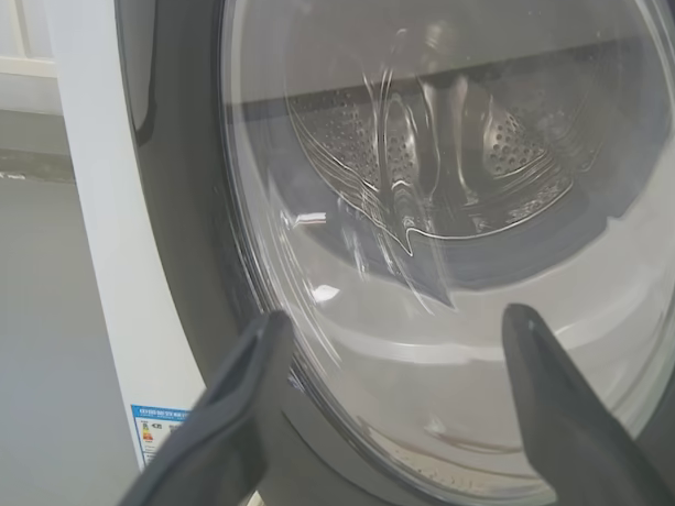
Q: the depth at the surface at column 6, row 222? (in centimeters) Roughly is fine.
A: 112 cm or so.
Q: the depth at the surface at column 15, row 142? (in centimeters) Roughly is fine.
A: Depth: 126 cm.
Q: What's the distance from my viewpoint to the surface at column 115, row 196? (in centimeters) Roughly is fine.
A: It's roughly 46 cm from the lens.
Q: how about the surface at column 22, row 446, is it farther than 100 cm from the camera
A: No.
